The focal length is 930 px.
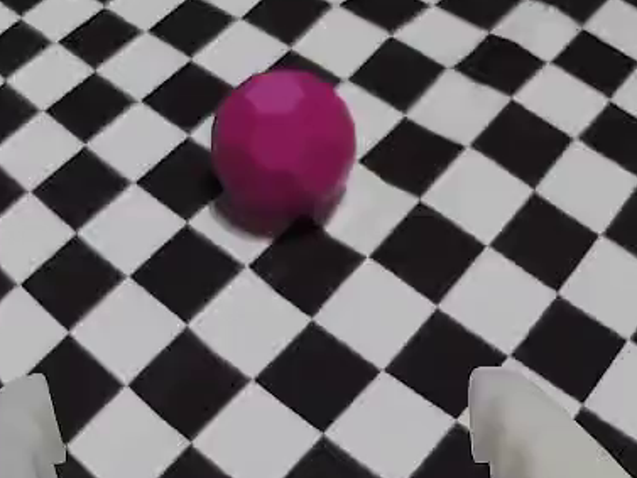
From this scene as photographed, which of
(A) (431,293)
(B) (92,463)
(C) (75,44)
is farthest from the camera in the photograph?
(C) (75,44)

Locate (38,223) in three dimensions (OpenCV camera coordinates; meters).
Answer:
(-0.071, -0.004, 0.225)

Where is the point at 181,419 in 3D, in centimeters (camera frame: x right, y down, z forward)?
(-3.0, 3.9, 19.5)

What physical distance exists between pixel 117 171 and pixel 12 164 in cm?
3.1

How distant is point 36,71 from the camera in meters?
0.256

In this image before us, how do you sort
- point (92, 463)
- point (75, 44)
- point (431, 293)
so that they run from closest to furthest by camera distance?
point (92, 463) < point (431, 293) < point (75, 44)

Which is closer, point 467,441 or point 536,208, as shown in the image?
point 467,441

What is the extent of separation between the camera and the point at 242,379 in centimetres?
20.0

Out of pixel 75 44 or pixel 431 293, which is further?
pixel 75 44

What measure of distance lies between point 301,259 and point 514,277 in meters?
0.049

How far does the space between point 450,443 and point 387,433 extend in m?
0.013

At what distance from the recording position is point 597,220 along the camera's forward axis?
218 mm

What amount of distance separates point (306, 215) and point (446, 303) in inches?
1.50

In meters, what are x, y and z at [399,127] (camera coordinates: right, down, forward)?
(0.021, -0.029, 0.237)

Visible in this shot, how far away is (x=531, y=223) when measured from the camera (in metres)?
0.219

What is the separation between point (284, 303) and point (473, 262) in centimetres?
4.5

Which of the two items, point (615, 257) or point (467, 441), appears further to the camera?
point (615, 257)

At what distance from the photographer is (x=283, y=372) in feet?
0.659

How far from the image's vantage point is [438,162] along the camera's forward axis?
0.229 m

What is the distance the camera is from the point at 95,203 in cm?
22.8

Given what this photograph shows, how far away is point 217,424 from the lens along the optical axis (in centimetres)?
19.5

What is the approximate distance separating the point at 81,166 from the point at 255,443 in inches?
3.53

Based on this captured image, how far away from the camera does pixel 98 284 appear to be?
0.214 metres
